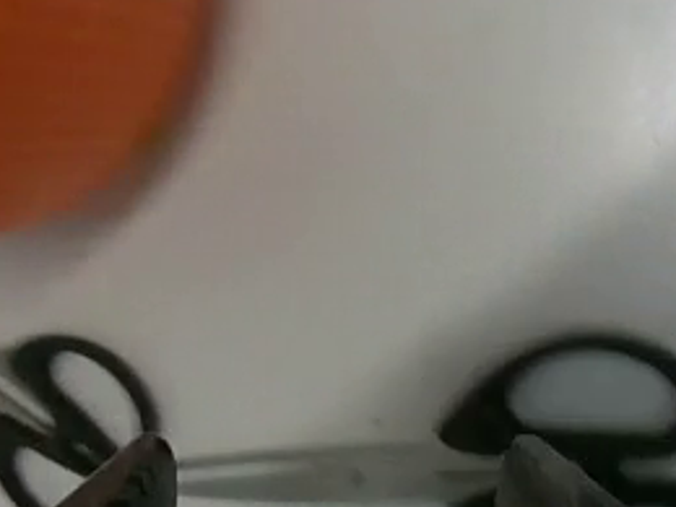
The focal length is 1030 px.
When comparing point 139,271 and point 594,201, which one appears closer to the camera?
point 594,201

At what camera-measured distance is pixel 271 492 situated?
26.8 centimetres

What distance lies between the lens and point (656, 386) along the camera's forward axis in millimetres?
225

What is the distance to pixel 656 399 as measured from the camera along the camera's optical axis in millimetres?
225

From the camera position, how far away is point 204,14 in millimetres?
260

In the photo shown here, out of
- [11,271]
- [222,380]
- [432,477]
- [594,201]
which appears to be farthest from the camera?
[11,271]

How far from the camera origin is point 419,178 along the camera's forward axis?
24.3cm

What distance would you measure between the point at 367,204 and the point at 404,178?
11mm

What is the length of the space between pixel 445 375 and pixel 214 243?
69 millimetres

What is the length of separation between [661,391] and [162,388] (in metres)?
0.131

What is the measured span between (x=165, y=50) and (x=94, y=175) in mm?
33

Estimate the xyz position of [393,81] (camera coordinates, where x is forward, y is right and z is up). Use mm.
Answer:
(243, 13, 40)

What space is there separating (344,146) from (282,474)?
0.284ft

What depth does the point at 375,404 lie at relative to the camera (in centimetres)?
25.4

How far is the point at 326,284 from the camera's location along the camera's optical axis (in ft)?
0.839

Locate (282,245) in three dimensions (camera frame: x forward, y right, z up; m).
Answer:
(0.259, -0.014, 0.002)

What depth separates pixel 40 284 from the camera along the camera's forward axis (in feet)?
0.953

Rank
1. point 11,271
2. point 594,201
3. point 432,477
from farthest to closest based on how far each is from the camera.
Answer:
point 11,271, point 432,477, point 594,201

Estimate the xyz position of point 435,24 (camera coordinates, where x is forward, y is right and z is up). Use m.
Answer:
(0.237, 0.022, 0.052)

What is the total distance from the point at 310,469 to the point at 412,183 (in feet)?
0.257

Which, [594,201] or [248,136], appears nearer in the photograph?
[594,201]

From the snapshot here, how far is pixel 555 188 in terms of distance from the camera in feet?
0.758
